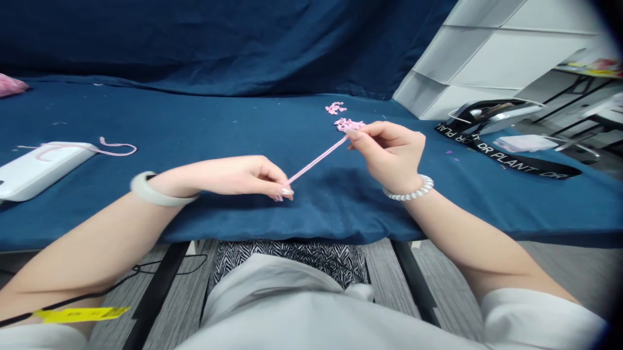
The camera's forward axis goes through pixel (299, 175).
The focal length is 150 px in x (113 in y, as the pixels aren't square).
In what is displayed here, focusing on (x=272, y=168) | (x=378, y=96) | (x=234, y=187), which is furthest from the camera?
(x=378, y=96)

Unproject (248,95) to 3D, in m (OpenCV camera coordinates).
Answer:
(-0.188, -0.389, 0.564)

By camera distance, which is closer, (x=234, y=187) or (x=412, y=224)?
(x=234, y=187)

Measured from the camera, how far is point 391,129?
15.6 cm

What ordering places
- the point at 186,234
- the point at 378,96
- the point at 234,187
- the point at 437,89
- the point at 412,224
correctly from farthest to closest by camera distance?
1. the point at 378,96
2. the point at 437,89
3. the point at 412,224
4. the point at 186,234
5. the point at 234,187

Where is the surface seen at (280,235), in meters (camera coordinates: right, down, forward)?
(-0.026, 0.117, 0.219)

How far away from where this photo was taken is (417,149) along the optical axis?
16.0 centimetres

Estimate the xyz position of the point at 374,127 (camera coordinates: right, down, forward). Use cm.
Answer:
(7.9, -6.6, 16.1)

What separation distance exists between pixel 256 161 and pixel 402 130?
16.0 centimetres

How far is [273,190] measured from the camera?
0.183 meters

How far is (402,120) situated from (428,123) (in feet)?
0.272

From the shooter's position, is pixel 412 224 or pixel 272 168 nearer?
pixel 272 168

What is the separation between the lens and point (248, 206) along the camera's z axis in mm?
238

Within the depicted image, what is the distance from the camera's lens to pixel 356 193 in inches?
10.78

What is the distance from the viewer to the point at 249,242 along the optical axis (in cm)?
39.4

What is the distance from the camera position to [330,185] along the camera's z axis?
28.2 cm

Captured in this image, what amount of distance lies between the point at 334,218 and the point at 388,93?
693 mm

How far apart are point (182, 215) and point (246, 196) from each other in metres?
0.096

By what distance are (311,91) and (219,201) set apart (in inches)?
25.45

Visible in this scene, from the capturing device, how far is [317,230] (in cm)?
22.4

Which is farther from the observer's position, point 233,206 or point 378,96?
point 378,96

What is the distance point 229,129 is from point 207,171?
295 mm

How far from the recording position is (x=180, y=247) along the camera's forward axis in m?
0.314
